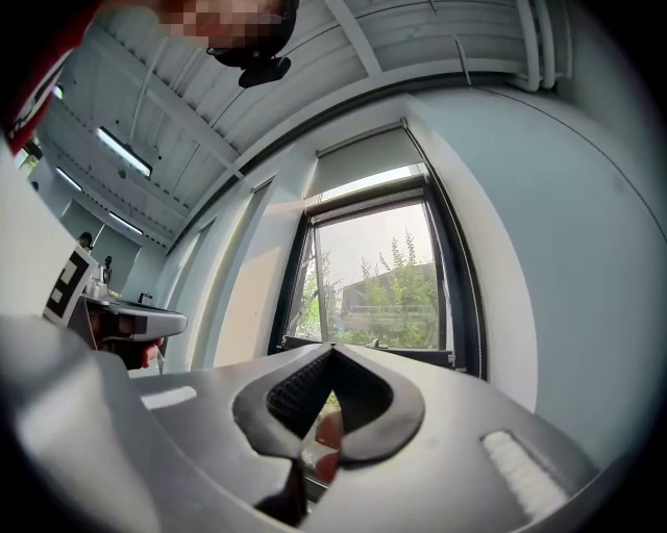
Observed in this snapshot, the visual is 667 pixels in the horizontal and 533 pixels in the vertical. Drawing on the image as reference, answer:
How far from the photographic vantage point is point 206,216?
215.2cm

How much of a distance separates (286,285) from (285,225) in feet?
1.038

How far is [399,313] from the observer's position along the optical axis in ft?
2.485

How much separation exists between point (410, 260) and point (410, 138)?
78.3 centimetres

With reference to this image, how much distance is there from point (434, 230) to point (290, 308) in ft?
2.562

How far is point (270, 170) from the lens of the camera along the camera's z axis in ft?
4.571

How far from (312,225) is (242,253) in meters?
0.506

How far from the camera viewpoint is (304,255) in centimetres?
88.5

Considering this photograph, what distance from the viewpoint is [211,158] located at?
1.530 meters

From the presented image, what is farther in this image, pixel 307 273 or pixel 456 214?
pixel 307 273

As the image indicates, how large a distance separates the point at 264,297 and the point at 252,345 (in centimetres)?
20.1

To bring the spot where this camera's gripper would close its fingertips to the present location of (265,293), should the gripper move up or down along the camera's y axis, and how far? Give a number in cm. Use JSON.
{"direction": "down", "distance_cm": 6.1}

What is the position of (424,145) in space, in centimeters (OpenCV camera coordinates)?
(47.3, -62.4, 62.4)

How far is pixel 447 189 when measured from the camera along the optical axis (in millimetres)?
500

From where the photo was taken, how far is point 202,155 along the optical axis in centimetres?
147.9

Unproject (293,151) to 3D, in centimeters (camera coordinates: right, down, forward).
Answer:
(-26.7, -79.1, 92.7)

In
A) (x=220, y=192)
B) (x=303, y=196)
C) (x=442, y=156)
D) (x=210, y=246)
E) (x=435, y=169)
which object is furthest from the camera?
(x=220, y=192)

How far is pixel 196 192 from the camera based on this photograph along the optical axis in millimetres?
2046

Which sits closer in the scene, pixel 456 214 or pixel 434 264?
pixel 456 214

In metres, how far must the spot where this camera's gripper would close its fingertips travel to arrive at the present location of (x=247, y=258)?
0.581

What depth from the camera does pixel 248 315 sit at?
0.553 meters

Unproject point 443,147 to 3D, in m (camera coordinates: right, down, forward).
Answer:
(0.373, -0.402, 0.391)

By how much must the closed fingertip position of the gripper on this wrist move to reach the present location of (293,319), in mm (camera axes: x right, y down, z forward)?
(-186, 207, 641)

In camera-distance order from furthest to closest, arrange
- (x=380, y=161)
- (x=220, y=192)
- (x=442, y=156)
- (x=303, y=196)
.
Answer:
1. (x=220, y=192)
2. (x=303, y=196)
3. (x=380, y=161)
4. (x=442, y=156)

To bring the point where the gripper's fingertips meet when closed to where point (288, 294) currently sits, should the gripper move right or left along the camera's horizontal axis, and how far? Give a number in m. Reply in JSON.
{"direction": "left", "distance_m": 0.205}

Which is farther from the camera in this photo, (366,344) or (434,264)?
(366,344)

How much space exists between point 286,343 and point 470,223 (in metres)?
0.792
